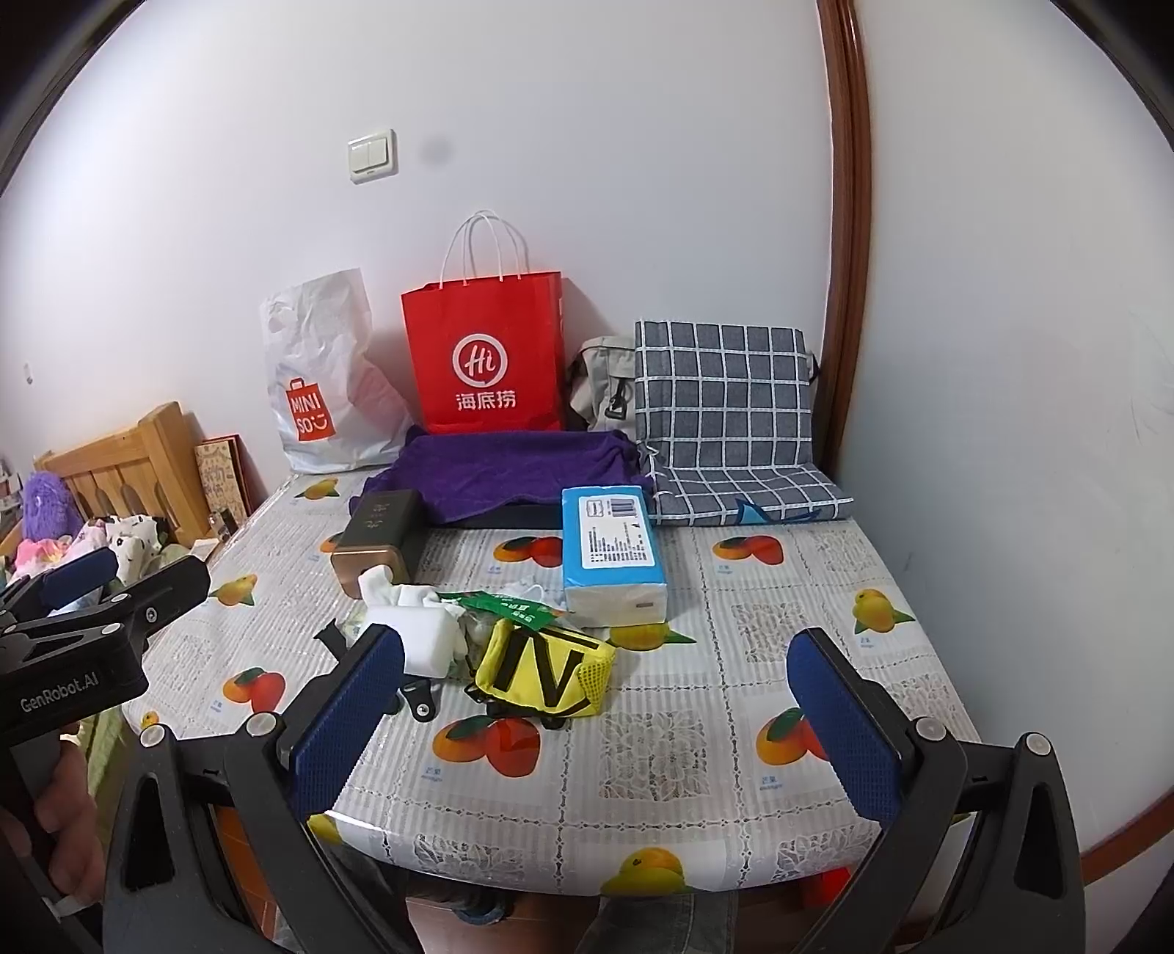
**With respect to the blue tissue pack at x=613, y=571, what is the relative position of the white sponge block at x=430, y=634 along the camera's left/right, up/down and forward/back axes?**
0.14 m left, 0.04 m down, 0.07 m back

**If someone dragged the blue tissue pack to the purple cloth at x=462, y=475, would that drag bring the object closer to the camera or farther from it?**
farther

**Compared to the purple cloth at x=462, y=475, is the yellow pouch down or up on screen?**
down

**Considering only width, is the blue tissue pack too wide to pass between fingers opened to 0.13 m? True or false?**
false

